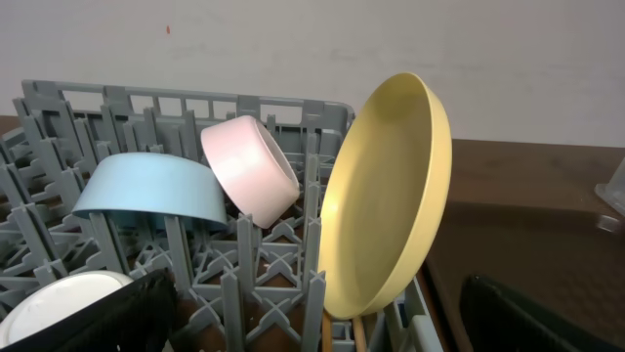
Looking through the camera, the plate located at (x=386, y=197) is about 0.259 metres away.
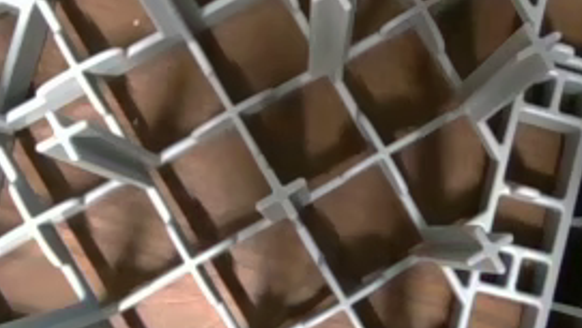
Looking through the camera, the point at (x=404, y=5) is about 0.256 metres away.
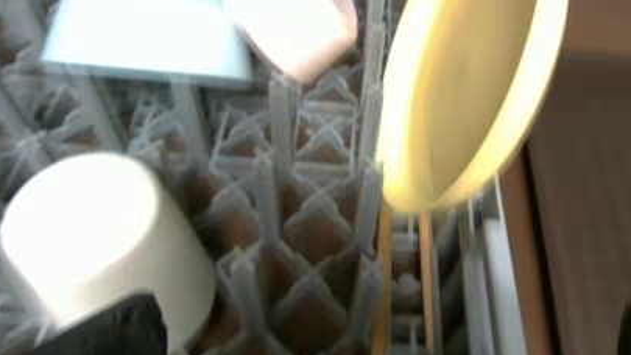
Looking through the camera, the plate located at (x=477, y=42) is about 0.280 metres away.
